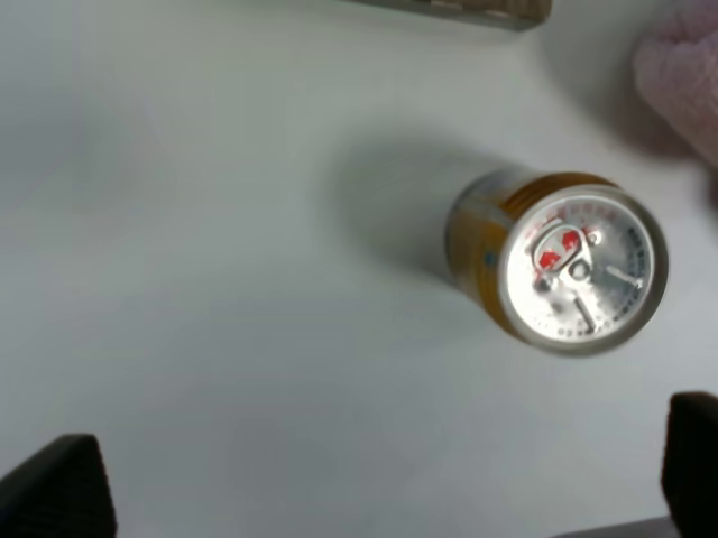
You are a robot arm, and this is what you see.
The depth of the point at 144,152 is 0.326 meters.
The vector from the point at 666,374 to the point at 419,487 has a length of 0.141 meters.
A straight line from the point at 601,187 to the point at 589,521 would be 0.206 meters long.
Looking at the point at 601,187 and the point at 435,311, the camera sits closer to the point at 601,187.
Going straight from the point at 435,311 to the point at 144,152 covers 0.161 meters.
The camera sees the point at 666,374 at a depth of 0.354 meters.
